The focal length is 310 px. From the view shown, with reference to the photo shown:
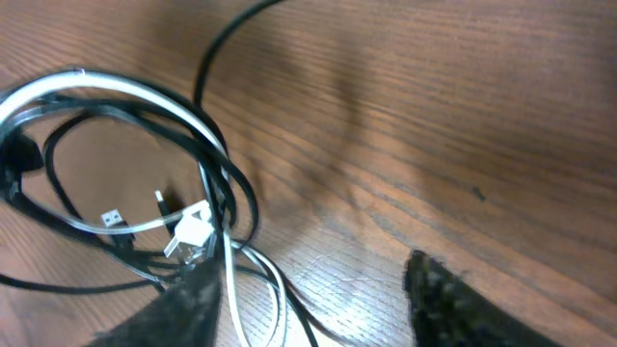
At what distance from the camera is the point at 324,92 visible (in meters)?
0.237

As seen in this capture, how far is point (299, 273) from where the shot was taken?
21.9 centimetres

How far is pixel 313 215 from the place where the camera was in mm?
222

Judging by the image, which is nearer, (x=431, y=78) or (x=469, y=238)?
(x=469, y=238)

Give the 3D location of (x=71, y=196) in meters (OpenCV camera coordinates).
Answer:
(-0.249, 0.025, 0.330)

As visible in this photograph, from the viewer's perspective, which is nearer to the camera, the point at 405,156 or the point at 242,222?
the point at 405,156

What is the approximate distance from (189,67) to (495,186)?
0.892 ft

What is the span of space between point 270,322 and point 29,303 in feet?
0.937

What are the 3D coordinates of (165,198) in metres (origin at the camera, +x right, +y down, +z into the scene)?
(-0.125, 0.023, 0.278)

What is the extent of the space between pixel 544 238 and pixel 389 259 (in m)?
0.084

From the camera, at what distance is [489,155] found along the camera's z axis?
0.613ft

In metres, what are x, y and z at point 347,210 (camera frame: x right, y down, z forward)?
(0.028, 0.026, 0.214)

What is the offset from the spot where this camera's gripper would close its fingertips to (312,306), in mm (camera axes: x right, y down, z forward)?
(5, 56, 116)

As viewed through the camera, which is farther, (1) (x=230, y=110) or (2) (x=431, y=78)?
(1) (x=230, y=110)

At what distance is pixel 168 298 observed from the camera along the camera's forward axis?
0.068m

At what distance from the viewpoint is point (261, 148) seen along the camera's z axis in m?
0.249

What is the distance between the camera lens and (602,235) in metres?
0.160

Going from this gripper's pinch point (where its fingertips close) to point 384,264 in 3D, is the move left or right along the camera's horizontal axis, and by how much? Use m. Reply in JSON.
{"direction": "right", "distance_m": 0.050}

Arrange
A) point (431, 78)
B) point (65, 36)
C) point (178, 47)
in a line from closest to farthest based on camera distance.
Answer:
point (431, 78)
point (178, 47)
point (65, 36)

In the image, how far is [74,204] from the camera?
0.325m

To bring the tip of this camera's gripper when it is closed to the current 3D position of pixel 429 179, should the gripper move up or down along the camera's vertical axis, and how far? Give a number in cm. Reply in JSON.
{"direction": "up", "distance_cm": 3.0}

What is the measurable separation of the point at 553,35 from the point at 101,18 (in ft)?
1.455

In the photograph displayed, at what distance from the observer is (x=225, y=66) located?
28.0 centimetres

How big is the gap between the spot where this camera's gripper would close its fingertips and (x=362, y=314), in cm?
12.3

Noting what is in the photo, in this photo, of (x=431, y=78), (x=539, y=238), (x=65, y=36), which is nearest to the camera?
(x=539, y=238)

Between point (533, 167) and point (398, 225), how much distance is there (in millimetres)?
83

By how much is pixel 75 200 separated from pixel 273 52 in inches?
10.20
